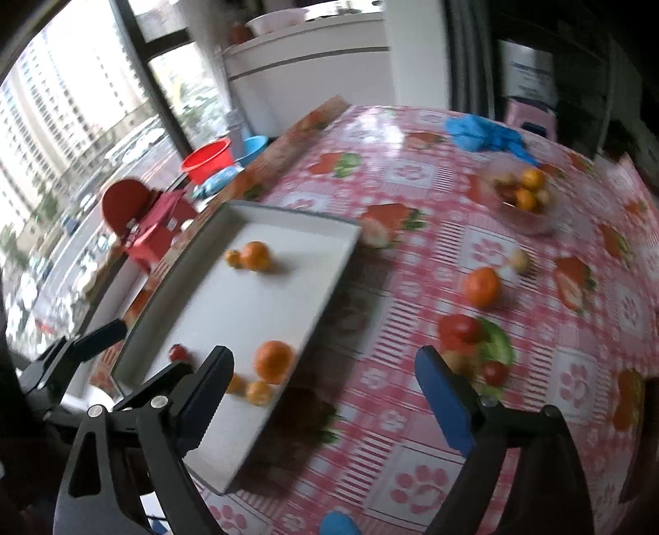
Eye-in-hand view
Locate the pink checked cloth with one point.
416,478
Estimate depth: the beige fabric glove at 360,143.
The camera can't see the beige fabric glove from here.
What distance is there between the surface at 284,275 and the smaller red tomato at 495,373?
23.1 centimeters
